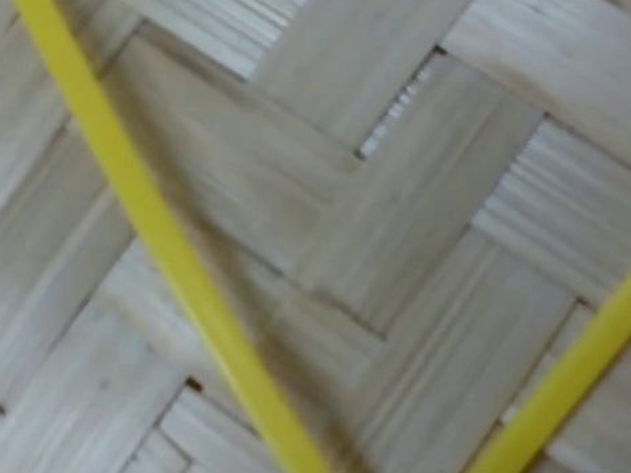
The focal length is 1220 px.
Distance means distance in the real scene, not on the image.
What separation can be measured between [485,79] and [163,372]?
0.143 feet

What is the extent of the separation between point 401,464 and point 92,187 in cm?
4.2

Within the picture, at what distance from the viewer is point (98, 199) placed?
12.5 centimetres

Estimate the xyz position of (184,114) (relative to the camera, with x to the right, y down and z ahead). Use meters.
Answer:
(-0.013, -0.012, 0.126)

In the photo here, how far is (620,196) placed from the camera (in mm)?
120

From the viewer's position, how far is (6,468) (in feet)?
0.40

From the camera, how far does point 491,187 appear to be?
12.0 centimetres

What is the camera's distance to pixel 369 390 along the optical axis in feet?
0.38

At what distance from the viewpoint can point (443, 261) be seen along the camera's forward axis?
0.387 ft

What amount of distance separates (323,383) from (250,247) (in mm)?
16

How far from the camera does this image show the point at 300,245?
0.397 feet

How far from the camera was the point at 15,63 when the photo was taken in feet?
0.43

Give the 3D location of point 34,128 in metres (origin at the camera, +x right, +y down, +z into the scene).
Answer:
(-0.029, -0.011, 0.128)

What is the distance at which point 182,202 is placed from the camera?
12.4cm

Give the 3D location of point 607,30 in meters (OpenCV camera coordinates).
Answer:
(0.029, -0.021, 0.123)

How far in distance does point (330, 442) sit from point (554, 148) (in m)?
0.04
